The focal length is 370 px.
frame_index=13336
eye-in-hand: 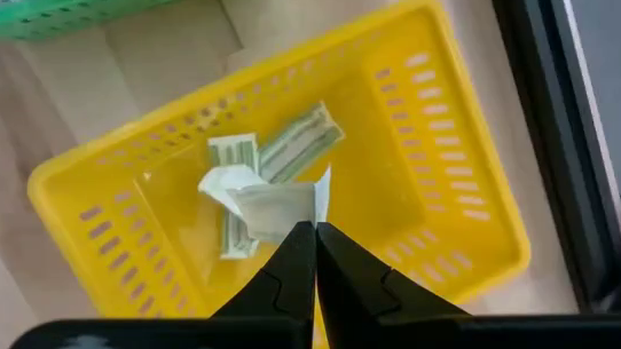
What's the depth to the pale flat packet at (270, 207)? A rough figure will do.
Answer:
137 mm
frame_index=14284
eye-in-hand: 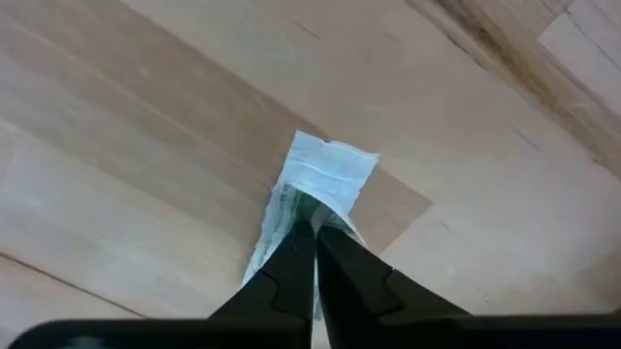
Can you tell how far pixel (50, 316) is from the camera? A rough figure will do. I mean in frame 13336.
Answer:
171 mm
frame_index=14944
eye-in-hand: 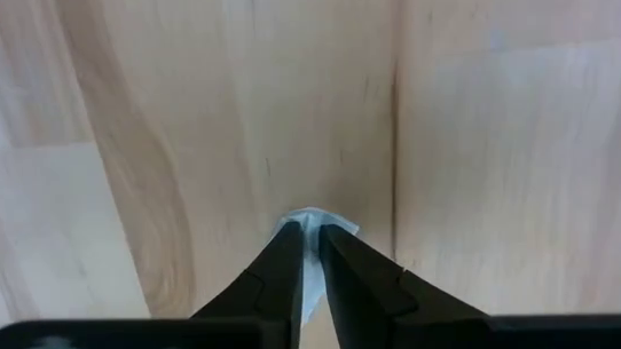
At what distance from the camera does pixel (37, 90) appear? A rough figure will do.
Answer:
81 mm
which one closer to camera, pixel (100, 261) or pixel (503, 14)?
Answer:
Pixel (503, 14)
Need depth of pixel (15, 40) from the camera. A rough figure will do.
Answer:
77 mm
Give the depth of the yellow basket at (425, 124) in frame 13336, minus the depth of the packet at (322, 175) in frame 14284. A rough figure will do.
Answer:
68 mm
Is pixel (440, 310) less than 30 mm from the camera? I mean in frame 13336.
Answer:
No
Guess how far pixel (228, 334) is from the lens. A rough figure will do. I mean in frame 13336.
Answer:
34 mm
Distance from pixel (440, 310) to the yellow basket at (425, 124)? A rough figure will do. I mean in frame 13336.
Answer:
117 mm
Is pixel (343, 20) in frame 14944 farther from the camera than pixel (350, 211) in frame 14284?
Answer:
No
